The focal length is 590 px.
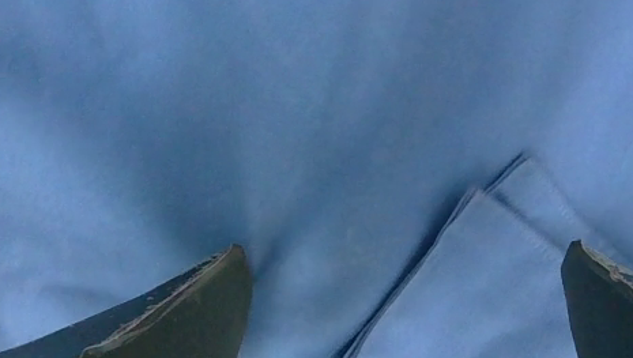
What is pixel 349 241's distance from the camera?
0.16 metres

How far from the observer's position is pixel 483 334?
180 millimetres

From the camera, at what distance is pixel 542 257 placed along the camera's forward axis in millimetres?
176

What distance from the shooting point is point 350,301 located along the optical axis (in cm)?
16.8

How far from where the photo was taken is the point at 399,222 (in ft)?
0.55

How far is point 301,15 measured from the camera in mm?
141

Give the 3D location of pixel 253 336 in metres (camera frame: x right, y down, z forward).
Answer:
(-0.016, 0.043, 0.163)

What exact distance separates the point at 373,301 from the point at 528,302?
5.2 centimetres

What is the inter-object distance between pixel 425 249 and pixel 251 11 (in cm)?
8.2

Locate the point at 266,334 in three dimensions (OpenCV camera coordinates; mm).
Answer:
(-13, 42, 164)

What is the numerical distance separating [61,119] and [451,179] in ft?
0.32

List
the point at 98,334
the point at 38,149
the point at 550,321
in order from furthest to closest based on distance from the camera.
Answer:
the point at 550,321 > the point at 38,149 > the point at 98,334

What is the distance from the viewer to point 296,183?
6.12 inches

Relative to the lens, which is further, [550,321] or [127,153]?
[550,321]

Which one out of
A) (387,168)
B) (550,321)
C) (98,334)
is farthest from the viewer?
(550,321)

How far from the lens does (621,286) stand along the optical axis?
103 millimetres

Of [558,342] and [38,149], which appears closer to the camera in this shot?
[38,149]

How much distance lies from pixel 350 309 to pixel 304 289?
16mm

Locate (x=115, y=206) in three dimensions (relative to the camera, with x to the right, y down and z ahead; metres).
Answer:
(-0.046, 0.006, 0.145)

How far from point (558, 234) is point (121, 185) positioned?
0.13 m

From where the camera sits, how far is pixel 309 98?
148mm

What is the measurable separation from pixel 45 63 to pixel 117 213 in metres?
0.04

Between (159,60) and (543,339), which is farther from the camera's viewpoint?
(543,339)
